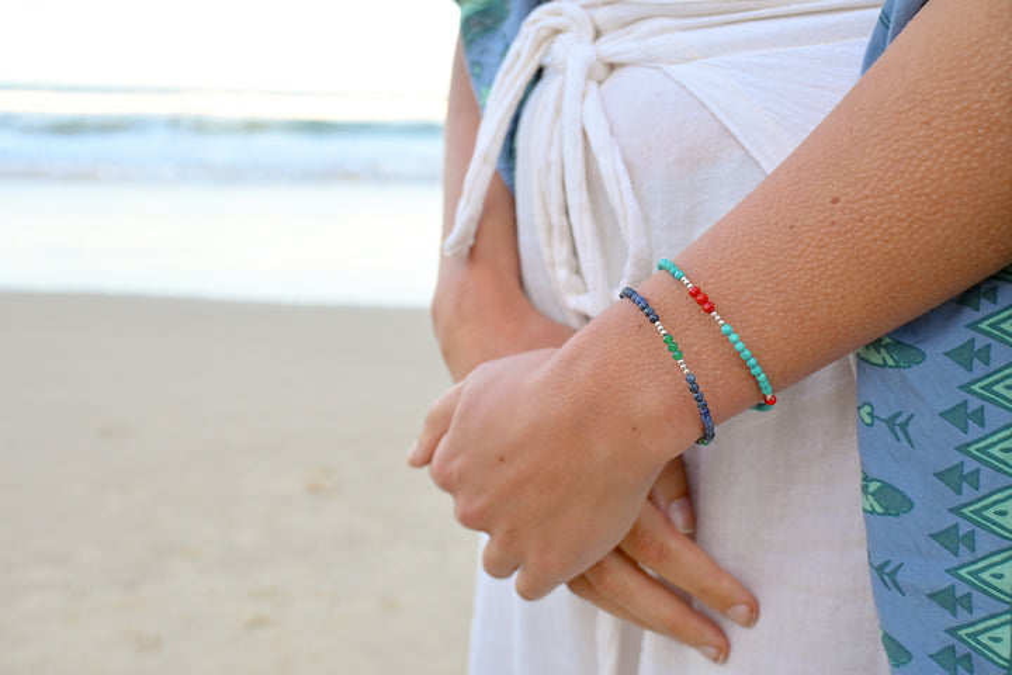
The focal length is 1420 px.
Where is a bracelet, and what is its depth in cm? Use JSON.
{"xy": [680, 363], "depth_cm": 49.2}
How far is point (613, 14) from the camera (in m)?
0.61
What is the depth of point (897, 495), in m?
0.49
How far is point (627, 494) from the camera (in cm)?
52.3
